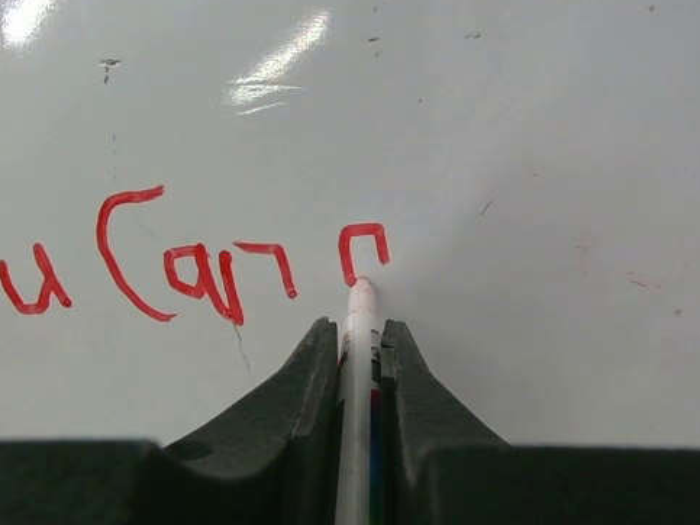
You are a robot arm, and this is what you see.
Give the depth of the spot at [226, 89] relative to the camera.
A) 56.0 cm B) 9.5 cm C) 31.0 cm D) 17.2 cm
D

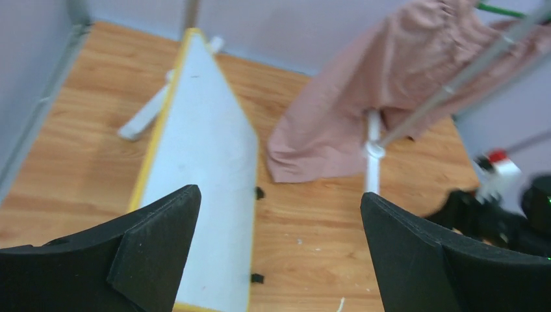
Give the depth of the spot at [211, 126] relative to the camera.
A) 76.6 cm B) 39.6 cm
B

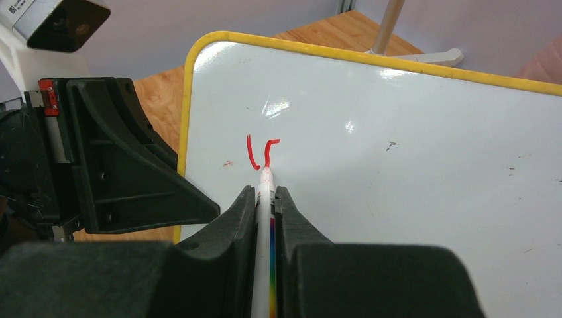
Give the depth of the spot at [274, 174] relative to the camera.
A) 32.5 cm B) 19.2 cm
B

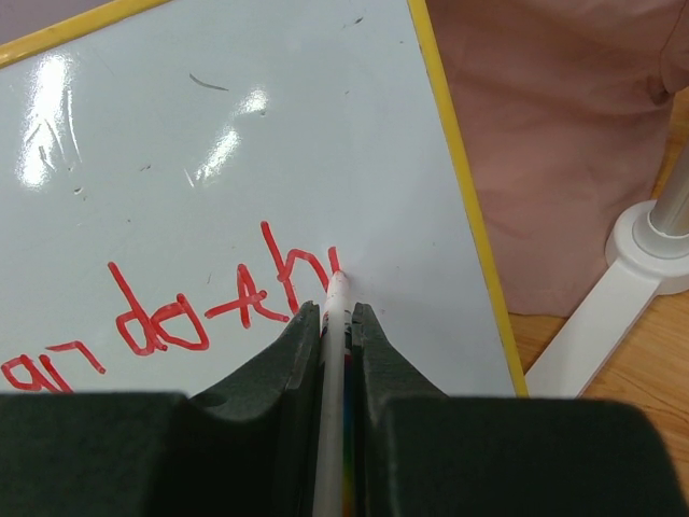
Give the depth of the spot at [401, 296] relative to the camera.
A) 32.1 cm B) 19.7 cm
B

